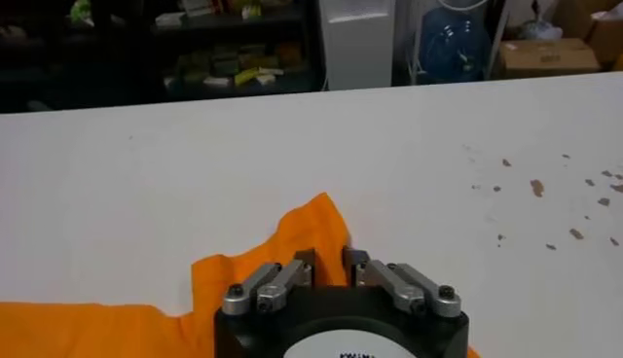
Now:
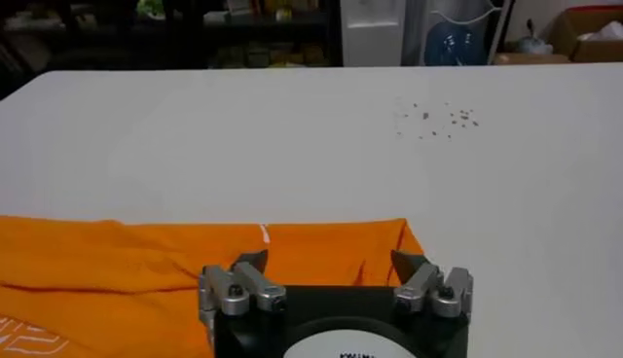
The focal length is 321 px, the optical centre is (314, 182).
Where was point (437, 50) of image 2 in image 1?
[434, 42]
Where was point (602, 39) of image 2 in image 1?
[618, 18]
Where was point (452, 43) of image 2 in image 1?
[450, 34]
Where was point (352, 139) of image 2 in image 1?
[408, 257]
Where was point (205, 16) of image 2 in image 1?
[158, 19]
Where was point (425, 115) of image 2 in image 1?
[536, 185]
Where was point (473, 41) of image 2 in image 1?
[472, 27]
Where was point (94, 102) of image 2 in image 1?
out of view
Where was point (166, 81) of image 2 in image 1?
[60, 132]
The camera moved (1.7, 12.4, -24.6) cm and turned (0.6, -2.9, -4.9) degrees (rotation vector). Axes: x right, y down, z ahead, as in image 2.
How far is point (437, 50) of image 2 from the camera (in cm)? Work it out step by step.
Same point in image 1: (434, 42)
Lens distortion: small
With the camera's turn undone = (434, 42) rotated by (-0.6, 2.9, 4.9) degrees = (464, 55)
Parallax in x = 464 - 437 = 27 px
Pixels from centre = 464 - 314 = 150 px
Depth = (focal length * move right - pixels from centre * move ahead) / parallax = (321 * 1.7 - 150 * (-24.6)) / 27 = (545.7 - (-3690)) / 27 = 4235.7 / 27 = 156.9 cm
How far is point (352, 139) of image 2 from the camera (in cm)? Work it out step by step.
Same point in image 1: (408, 257)
Lens distortion: small
With the camera's turn undone = (408, 257) rotated by (-0.6, 2.9, 4.9) degrees = (419, 270)
Parallax in y = 270 - 139 = 131 px
Pixels from centre = 270 - 182 = 88 px
Depth = (focal length * move down - pixels from centre * move ahead) / parallax = (321 * 12.4 - 88 * (-24.6)) / 131 = (3980.4 - (-2164.8)) / 131 = 6145.2 / 131 = 46.9 cm
